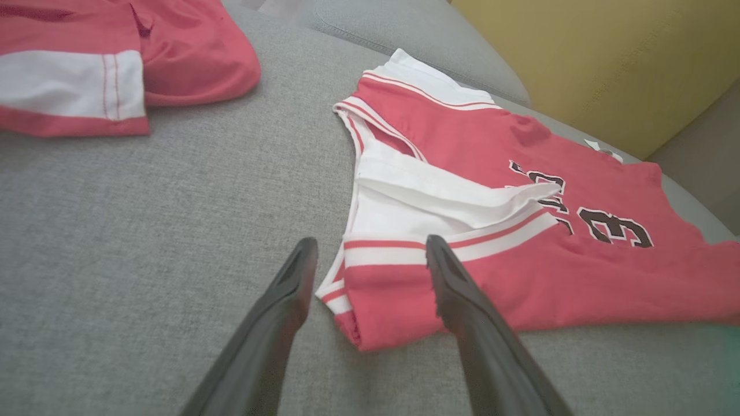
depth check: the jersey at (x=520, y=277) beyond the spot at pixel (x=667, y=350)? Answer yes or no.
No

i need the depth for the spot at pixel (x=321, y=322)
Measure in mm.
Approximately 128 millimeters

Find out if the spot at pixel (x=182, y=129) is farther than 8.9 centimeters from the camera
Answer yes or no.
Yes

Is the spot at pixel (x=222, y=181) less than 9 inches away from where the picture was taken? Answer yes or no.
Yes

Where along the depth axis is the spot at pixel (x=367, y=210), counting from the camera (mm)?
Approximately 163 millimeters

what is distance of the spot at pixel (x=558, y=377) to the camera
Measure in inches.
Approximately 6.0 inches

